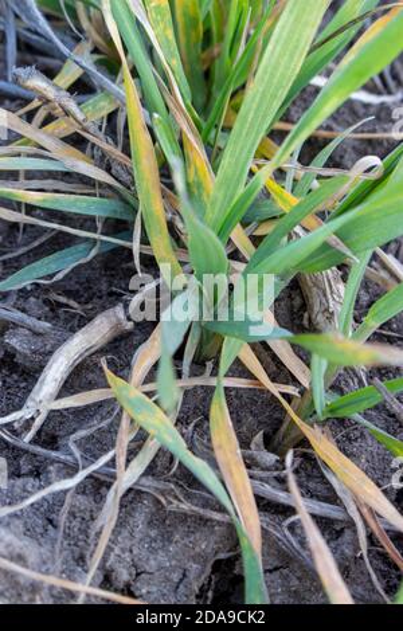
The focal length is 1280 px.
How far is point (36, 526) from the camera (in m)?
0.41
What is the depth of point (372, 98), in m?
0.56
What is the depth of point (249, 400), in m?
0.45
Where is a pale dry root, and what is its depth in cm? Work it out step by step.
Location: (323, 298)
Edges: (321, 271), (325, 332)
Apparent size = sqrt((325 - 321)**2 + (332 - 271)**2) = 61 px
True size ~ 2.2 cm
Distance from the camera = focal length * true size / apparent size = 1280 * 2.2 / 61 = 46.2 cm
